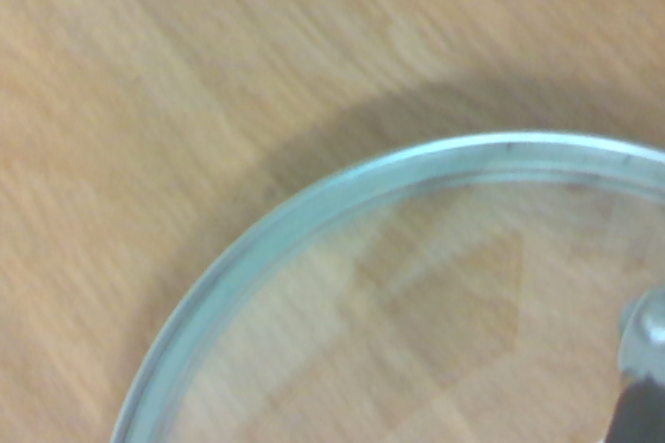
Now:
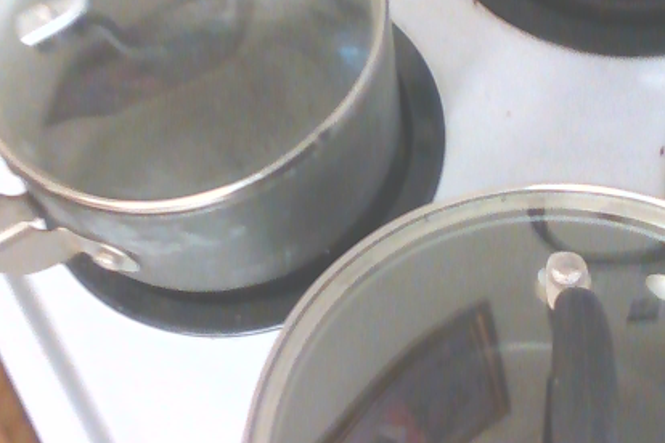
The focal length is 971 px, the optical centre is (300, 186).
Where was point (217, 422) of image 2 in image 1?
out of view
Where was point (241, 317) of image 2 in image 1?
out of view
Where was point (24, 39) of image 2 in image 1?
out of view
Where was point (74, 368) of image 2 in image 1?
out of view
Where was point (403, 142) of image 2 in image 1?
out of view
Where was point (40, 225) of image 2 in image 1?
out of view
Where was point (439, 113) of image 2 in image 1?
out of view
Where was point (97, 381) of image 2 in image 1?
out of view
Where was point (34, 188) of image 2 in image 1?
out of view
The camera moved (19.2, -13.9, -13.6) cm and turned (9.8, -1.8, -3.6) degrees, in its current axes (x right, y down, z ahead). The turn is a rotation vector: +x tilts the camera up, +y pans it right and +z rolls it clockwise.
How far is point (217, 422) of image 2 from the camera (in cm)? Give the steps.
Match in image 1: out of view, so can't triangulate
Estimated depth ≈ 38.9 cm
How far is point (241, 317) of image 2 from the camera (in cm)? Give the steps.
Match in image 1: out of view, so can't triangulate
Estimated depth ≈ 40.5 cm
